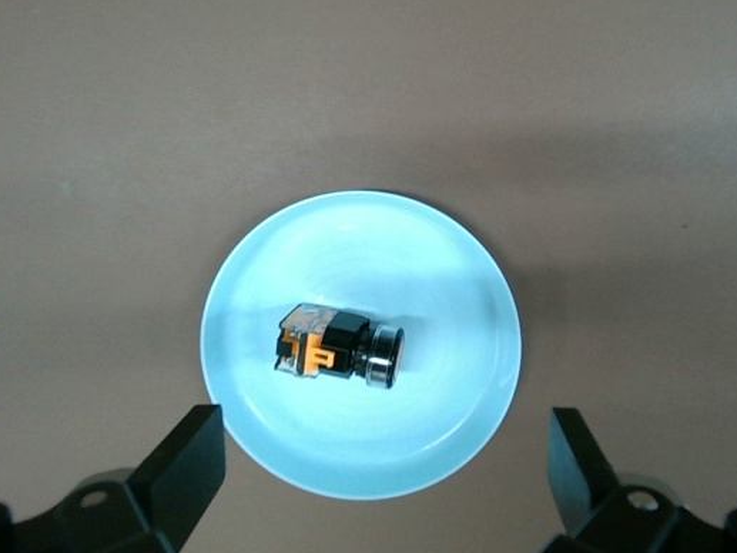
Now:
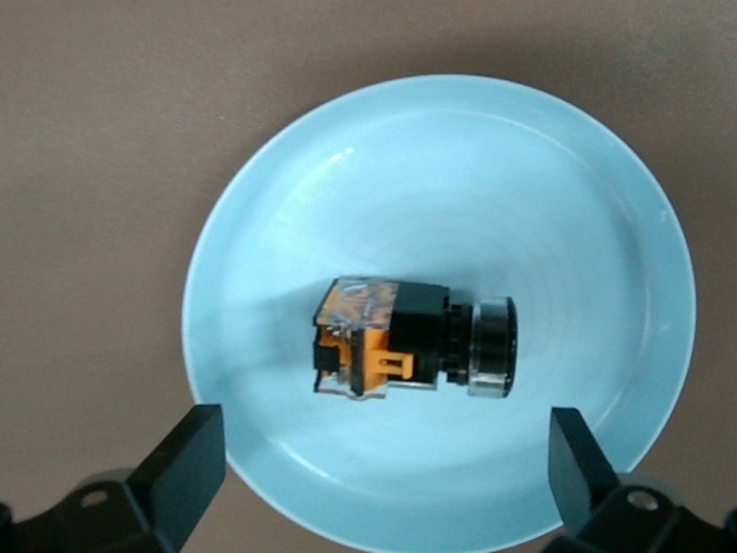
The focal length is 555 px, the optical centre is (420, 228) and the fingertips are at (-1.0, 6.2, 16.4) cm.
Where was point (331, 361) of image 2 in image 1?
[286, 351]
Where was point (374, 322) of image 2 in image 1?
[314, 330]
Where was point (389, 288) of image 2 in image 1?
[331, 313]
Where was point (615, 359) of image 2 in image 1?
[475, 375]
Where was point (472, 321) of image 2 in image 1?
[373, 339]
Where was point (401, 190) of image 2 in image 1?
[348, 254]
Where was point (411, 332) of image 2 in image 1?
[335, 339]
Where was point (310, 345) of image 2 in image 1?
[275, 340]
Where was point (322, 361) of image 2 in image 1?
[282, 350]
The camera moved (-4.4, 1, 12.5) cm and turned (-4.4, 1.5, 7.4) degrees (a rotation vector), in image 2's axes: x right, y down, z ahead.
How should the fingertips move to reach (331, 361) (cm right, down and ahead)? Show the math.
Same point in image 1: (286, 351)
Lens distortion: small
Without the rotation = (286, 351) rotated by (4.4, -1.5, -7.4) degrees = (287, 325)
Shift in x = 287 − 331 = -44 px
Pixels from centre = 287 − 420 = -133 px
Depth = (focal length × move right − pixels from centre × move ahead) ÷ shift = (555 × (-4.4) − (-133) × 12.5) ÷ (-44) = (-2442 − (-1662.5)) ÷ (-44) = -779.5 ÷ (-44) = 17.7 cm
Right of the camera = (x − centre x) × depth ÷ focal length = (331 − 420) × 17.7 ÷ 555 = -2.8 cm
Down from the camera = (y − centre y) × depth ÷ focal length = (361 − 228) × 17.7 ÷ 555 = 4.2 cm
From the fingertips = (right, down, depth) − fingertips = (-2.8, 4.2, 17.7) − (-1.0, 6.2, 16.4) = (-1.8, -2.0, 1.3) cm
Between the fingers? no
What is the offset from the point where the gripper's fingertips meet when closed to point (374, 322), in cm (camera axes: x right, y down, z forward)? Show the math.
Same point in image 1: (314, 330)
Lens distortion: small
Without the rotation = (314, 330) rotated by (4.4, -1.5, -7.4) degrees = (311, 301)
Shift in x = 311 − 374 = -63 px
Pixels from centre = 311 − 420 = -109 px
Depth = (focal length × move right − pixels from centre × move ahead) ÷ shift = (555 × (-4.4) − (-109) × 12.5) ÷ (-63) = (-2442 − (-1362.5)) ÷ (-63) = -1079.5 ÷ (-63) = 17.1 cm
Right of the camera = (x − centre x) × depth ÷ focal length = (374 − 420) × 17.1 ÷ 555 = -1.4 cm
Down from the camera = (y − centre y) × depth ÷ focal length = (322 − 228) × 17.1 ÷ 555 = 2.9 cm
From the fingertips = (right, down, depth) − fingertips = (-1.4, 2.9, 17.1) − (-1.0, 6.2, 16.4) = (-0.4, -3.3, 0.7) cm
Between the fingers? no
